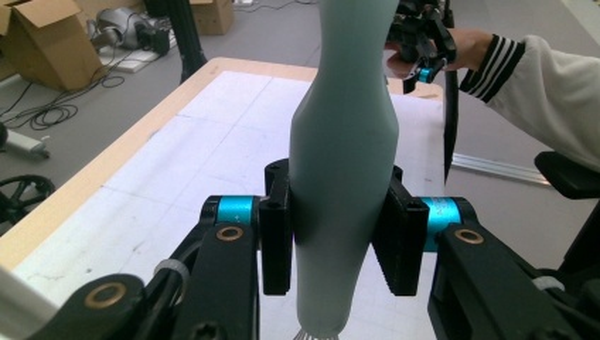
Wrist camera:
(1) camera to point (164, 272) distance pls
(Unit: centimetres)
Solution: about 6.3 cm
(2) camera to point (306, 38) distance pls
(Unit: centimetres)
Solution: about 238.9 cm
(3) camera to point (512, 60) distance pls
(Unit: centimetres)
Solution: about 40.6 cm
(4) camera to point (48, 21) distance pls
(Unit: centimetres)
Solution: about 161.6 cm
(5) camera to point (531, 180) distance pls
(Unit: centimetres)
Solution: about 128.0 cm
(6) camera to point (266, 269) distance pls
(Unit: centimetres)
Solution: about 8.1 cm
